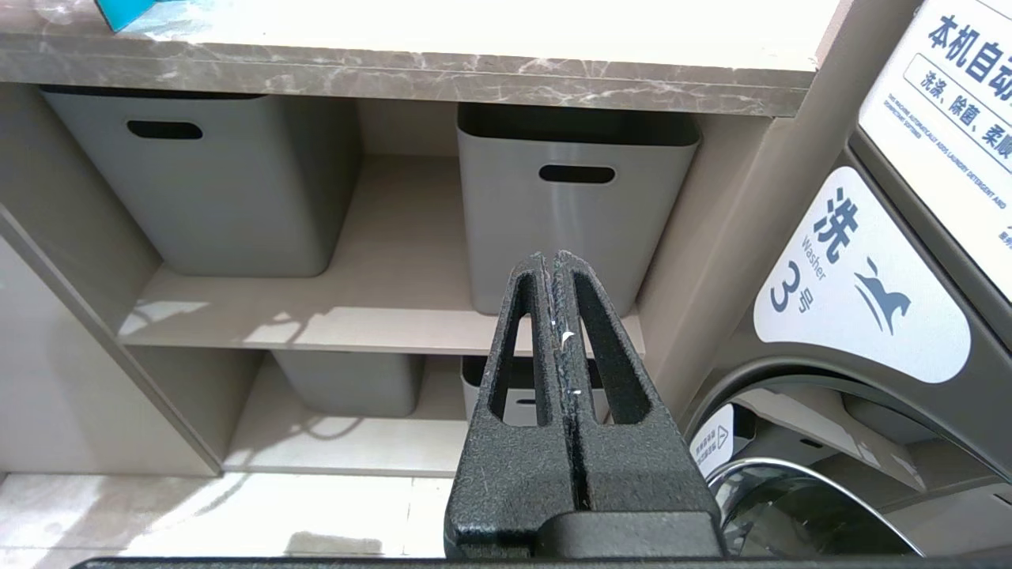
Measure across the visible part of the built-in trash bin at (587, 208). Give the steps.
True size ≈ 23.0 cm
Endpoints: (464, 208), (670, 209)
Size in the image = √((670 − 464)² + (209 − 208)²) = 206 px
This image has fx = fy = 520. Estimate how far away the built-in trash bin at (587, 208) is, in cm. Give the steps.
Depth = focal length × true size / size in the image = 520 × 23.0 / 206 = 58.1 cm
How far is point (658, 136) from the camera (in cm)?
53.1
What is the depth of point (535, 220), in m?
0.59
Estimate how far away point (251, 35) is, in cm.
35.4
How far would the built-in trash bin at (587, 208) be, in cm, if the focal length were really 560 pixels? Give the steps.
Depth = focal length × true size / size in the image = 560 × 23.0 / 206 = 62.5 cm
